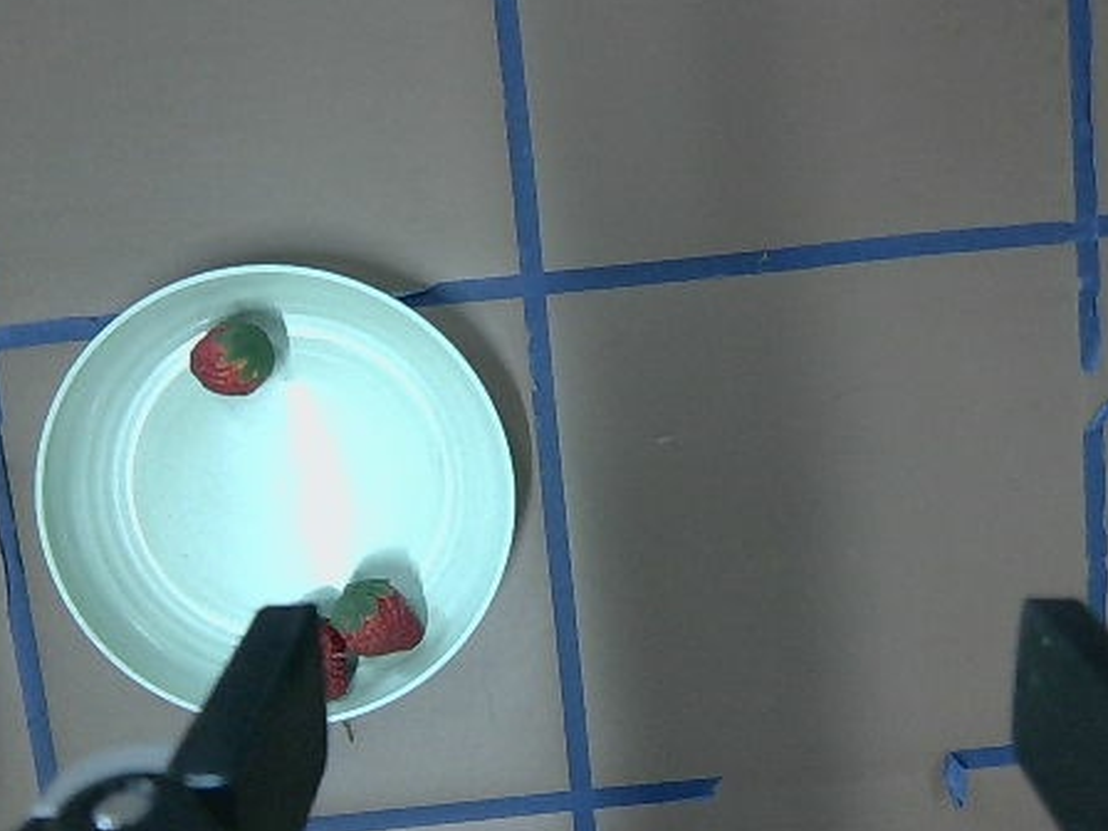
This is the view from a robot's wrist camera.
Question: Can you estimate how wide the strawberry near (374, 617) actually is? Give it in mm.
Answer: 28mm

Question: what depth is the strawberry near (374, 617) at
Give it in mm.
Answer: 479mm

